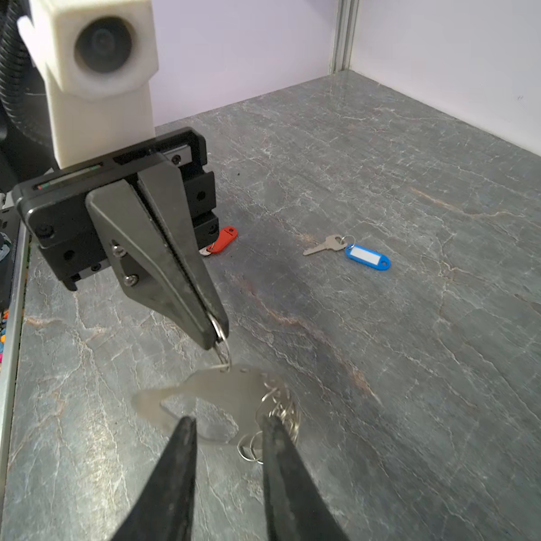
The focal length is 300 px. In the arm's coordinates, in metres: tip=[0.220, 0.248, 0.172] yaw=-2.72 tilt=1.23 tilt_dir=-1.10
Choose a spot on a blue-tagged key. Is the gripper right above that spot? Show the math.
Blue-tagged key: at (364, 257)
Where the gripper would land: (252, 506)
Error right in the image ≈ 0.138 m
Error up in the image ≈ 0.205 m
Image right, in the arm's axes = (cos(yaw), sin(yaw)) = (cos(-2.72), sin(-2.72)) = (-0.912, -0.409)
Image up, in the arm's axes = (-sin(yaw), cos(yaw)) = (0.409, -0.912)
Move = error right * image right + error up * image up = 0.138 * (-0.912, -0.409) + 0.205 * (0.409, -0.912) = (-0.042, -0.243) m
Goal = tip + move = (0.220, 0.248) + (-0.042, -0.243) = (0.178, 0.005) m
Length of the move = sqrt((-0.042)^2 + (-0.243)^2) = 0.247 m
Lined up (within 0.02 m)? 0.247 >= 0.02, so no
